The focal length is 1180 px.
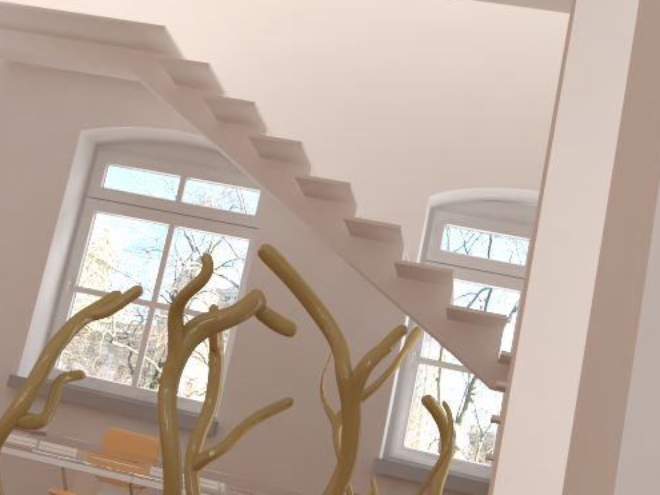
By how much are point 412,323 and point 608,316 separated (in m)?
6.63

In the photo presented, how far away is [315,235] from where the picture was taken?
7308mm

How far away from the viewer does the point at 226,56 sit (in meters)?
7.59

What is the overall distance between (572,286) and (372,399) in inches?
159

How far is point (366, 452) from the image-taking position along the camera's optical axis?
7.03 metres

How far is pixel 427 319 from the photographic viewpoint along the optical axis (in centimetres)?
647

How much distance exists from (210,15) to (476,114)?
73.0 inches

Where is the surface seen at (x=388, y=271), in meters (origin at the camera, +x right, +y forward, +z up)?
(0.32, 6.54, -0.13)

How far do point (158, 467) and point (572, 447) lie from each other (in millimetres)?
4252

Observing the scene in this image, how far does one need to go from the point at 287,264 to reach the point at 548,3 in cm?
537

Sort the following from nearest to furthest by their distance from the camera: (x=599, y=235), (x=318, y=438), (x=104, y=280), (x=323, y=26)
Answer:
1. (x=599, y=235)
2. (x=318, y=438)
3. (x=323, y=26)
4. (x=104, y=280)

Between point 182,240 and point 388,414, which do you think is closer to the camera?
point 388,414

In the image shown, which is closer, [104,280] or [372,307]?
[372,307]

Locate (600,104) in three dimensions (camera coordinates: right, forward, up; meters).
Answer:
(0.73, 3.23, 0.39)

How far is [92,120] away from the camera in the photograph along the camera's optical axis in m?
7.60

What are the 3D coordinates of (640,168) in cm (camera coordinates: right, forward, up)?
(21, 84, 6)

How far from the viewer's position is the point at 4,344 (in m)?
7.38

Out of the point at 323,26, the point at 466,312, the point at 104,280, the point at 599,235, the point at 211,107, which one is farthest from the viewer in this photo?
the point at 104,280

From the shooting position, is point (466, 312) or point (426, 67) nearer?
point (466, 312)

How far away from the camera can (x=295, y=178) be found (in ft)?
20.5

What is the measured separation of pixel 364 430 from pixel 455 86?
2.18 m

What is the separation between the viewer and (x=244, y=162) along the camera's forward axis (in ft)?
22.1

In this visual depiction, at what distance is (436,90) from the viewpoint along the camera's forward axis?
291 inches
